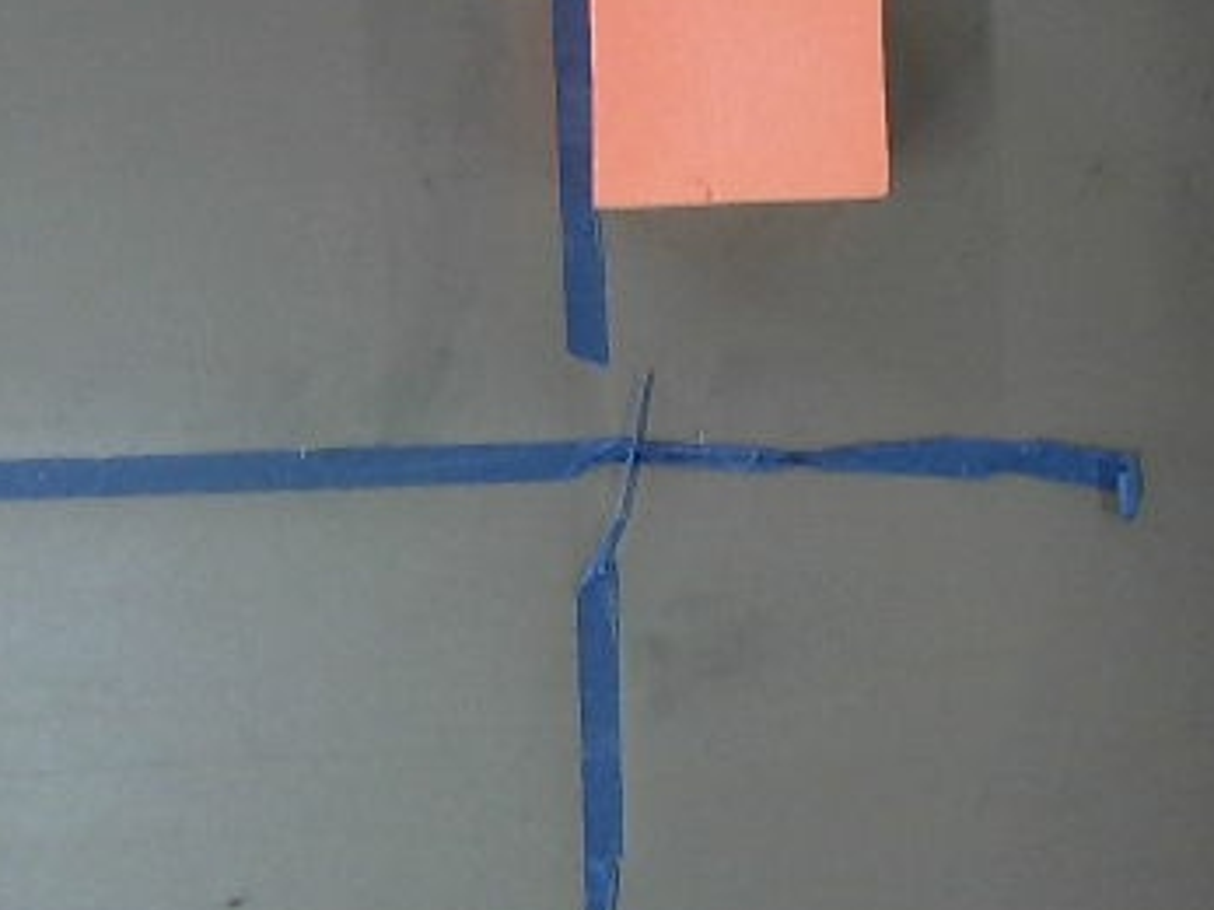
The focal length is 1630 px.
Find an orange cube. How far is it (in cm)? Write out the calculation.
Location: (736, 1)
Endpoints: (594, 52), (884, 47)
Apparent size = √((884 − 594)² + (52 − 47)²) = 290 px
Physical size ≈ 5.8 cm
Depth = focal length × physical size / apparent size = 1630 × 5.8 / 290 = 32.6 cm
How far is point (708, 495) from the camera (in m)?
0.40
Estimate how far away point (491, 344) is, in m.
0.39
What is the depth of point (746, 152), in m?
0.33
